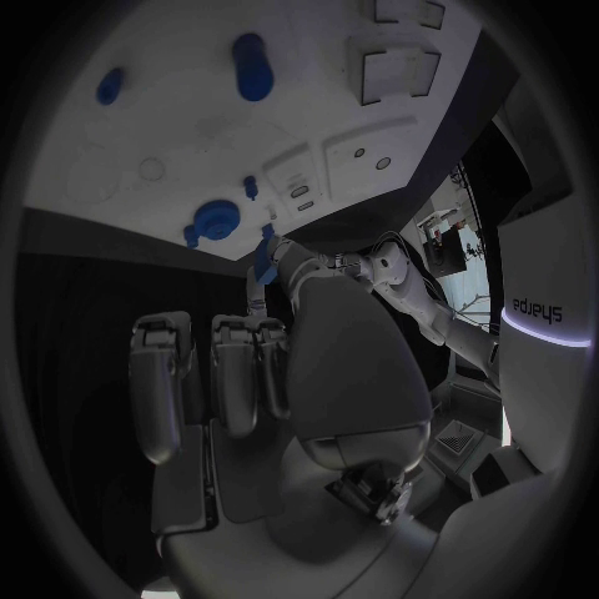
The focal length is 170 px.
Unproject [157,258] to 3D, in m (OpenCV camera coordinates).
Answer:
(-0.243, -0.056, 0.234)

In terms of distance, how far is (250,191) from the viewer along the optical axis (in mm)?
165

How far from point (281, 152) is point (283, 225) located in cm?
15.1

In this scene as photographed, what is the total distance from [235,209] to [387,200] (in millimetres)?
315

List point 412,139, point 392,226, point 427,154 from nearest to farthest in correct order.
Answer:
point 412,139, point 427,154, point 392,226

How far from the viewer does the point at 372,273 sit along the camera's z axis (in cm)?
37.2

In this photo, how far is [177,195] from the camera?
0.455 feet

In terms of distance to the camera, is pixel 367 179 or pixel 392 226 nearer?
pixel 367 179

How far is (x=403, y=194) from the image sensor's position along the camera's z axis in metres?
0.296

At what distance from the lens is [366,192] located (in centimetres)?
25.4

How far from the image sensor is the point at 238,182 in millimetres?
165

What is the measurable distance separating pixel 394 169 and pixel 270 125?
0.636 ft

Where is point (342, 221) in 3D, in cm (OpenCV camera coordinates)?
(11.0, -14.4, 36.8)

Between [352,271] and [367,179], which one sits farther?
[352,271]

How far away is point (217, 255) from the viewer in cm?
30.9

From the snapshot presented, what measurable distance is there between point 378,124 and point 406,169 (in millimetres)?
117

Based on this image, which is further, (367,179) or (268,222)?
(268,222)

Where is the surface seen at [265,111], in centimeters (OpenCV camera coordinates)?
(-2.4, -11.9, 10.1)

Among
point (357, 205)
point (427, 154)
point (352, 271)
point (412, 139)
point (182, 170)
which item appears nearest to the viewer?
point (182, 170)

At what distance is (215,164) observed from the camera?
12.9 cm

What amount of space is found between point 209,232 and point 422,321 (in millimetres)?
572

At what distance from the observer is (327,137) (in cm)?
14.1

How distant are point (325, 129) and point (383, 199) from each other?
0.778 feet
